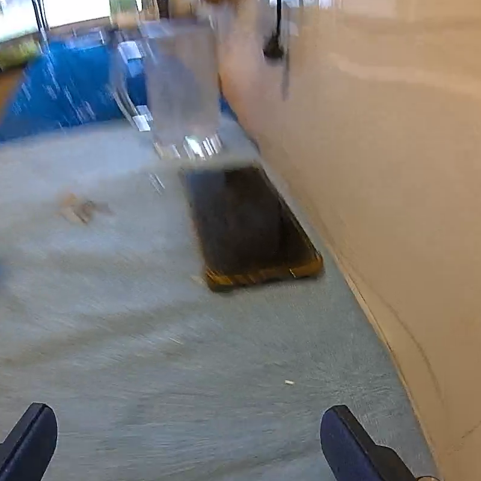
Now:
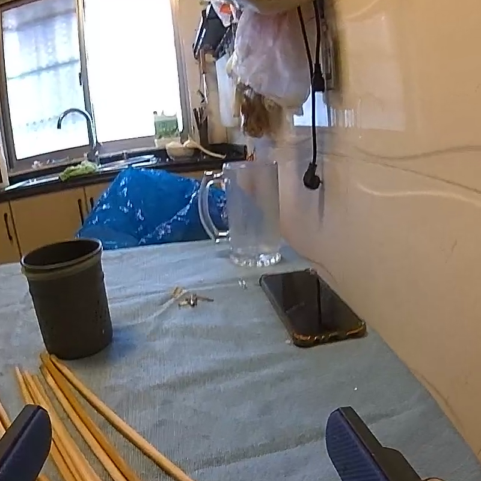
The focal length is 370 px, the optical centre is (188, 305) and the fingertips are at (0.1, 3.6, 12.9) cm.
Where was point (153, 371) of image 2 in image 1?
[2, 335]
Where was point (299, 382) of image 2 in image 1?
[200, 361]
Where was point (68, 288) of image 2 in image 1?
out of view
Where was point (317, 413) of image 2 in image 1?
[217, 428]
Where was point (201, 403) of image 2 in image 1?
[49, 394]
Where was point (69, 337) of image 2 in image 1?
out of view
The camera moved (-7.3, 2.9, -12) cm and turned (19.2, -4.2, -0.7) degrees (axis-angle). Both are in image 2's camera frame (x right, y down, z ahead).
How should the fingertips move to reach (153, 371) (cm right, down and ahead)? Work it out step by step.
Same point in image 1: (2, 335)
Lens distortion: too large to triangulate
Depth ≈ 32.6 cm
Right of the camera = (x - centre x) × depth / focal length = (153 - 188) × 32.6 / 370 = -3.1 cm
Down from the camera = (y - centre y) × depth / focal length = (371 - 305) × 32.6 / 370 = 5.8 cm
Offset = (right, down, depth) - fingertips = (-3.1, 5.8, 32.6) - (0.1, 3.6, 12.9) = (-3.2, 2.2, 19.7) cm
If I closed now, would that point be between the fingertips? no
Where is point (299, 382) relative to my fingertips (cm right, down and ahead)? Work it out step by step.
Same point in image 1: (200, 361)
Lens distortion: small
Corrected for the turn = (200, 361) rotated by (-19.2, 4.2, 0.7) degrees = (229, 501)
Disparity in y = 501 - 382 = 119 px
Pixels from centre = 501 - 305 = 196 px
Depth = (focal length × move down - pixels from centre × move ahead) / disparity = (370 × 2.9 - 196 × (-12)) / 119 = (1073 - (-2352)) / 119 = 3425 / 119 = 28.8 cm
Right of the camera ≈ 9.0 cm
Down from the camera ≈ 6.2 cm
Offset = (right, down, depth) - fingertips = (9.0, 6.2, 28.8) - (0.1, 3.6, 12.9) = (8.9, 2.6, 15.9) cm
If I closed now, would that point be between the fingertips? no
